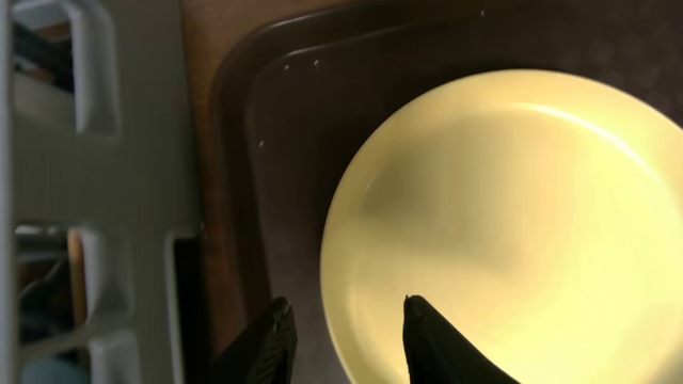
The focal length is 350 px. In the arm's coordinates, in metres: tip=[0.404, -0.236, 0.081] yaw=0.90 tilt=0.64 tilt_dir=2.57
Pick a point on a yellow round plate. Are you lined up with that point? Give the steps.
Yellow round plate: pixel (506, 212)
Where the gripper would land if it went straight down: (352, 288)
Offset right in the picture ≈ 0.076 m
Offset up in the picture ≈ 0.037 m
Picture right, in the arm's axes = (cos(yaw), sin(yaw)) = (cos(0.90), sin(0.90)) = (0.622, 0.783)
Picture up, in the arm's axes = (-sin(yaw), cos(yaw)) = (-0.783, 0.622)
Move = offset right × picture right + offset up × picture up = 0.076 × (0.622, 0.783) + 0.037 × (-0.783, 0.622) = (0.018, 0.083) m
Goal = tip + move = (0.404, -0.236) + (0.018, 0.083) = (0.422, -0.153) m
Distance to move = √(0.018² + 0.083²) = 0.085 m
Lined up (within 0.02 m)? 0.085 ≥ 0.02, so no
